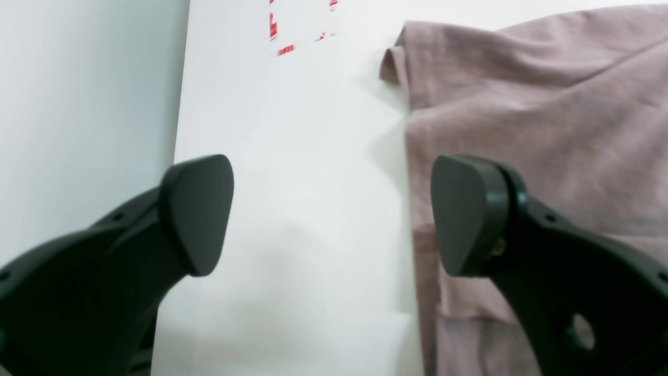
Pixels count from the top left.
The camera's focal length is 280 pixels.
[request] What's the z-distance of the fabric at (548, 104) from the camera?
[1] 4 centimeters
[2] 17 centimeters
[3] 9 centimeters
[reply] 2
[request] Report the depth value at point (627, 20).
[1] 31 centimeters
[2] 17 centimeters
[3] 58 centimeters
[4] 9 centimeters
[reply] 2
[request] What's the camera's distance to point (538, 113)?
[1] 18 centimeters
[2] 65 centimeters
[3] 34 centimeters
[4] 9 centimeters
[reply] 1
